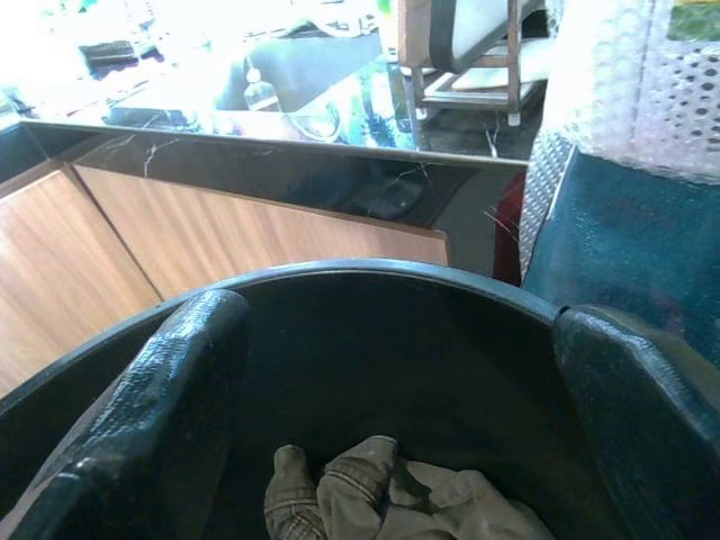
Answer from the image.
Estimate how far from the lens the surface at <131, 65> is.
102.7 cm.

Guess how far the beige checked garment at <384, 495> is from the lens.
26.3 cm.

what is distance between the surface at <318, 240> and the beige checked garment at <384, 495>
46.4 cm.

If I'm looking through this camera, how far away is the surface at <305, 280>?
22.0 cm.

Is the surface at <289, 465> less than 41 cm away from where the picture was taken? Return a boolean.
True

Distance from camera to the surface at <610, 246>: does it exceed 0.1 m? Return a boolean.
True

